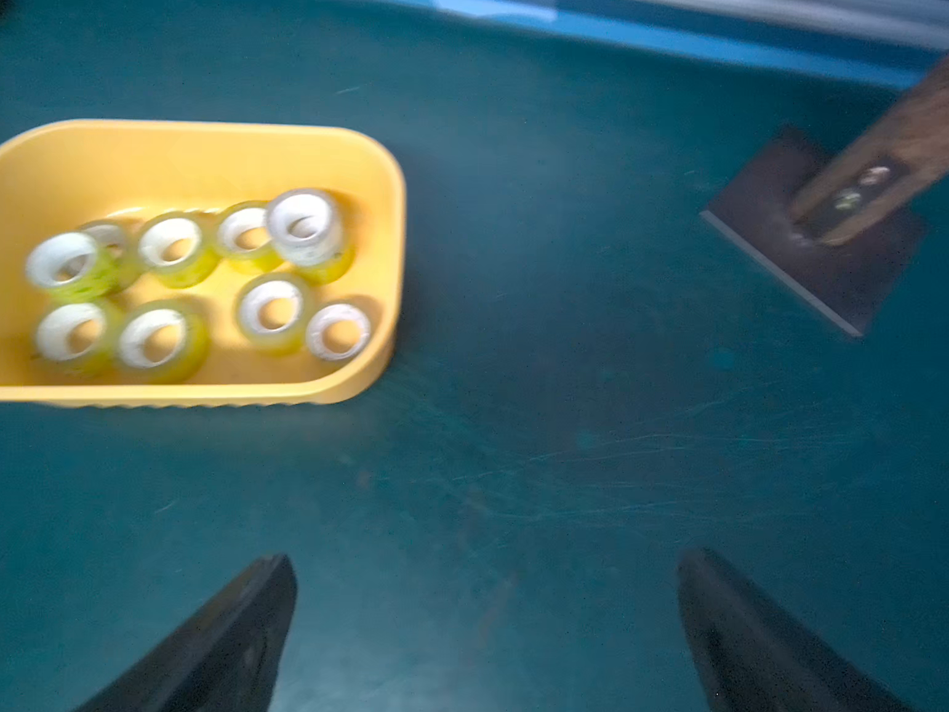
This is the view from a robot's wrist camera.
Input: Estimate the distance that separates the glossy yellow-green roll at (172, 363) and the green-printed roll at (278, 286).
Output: 7.6cm
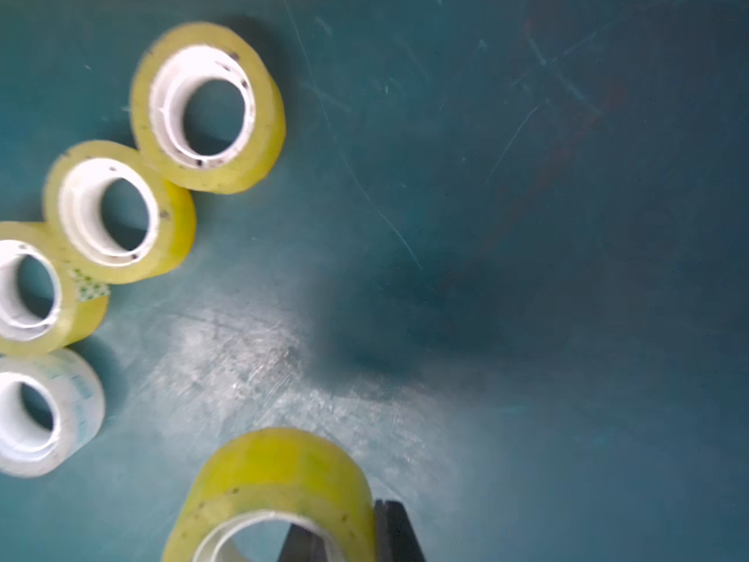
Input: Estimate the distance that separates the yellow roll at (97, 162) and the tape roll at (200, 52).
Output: 5.1cm
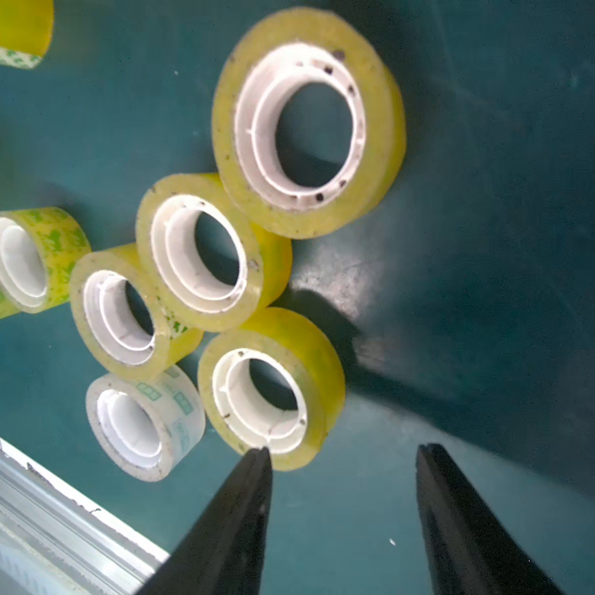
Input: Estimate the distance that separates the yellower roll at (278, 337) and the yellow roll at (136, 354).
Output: 6.5cm
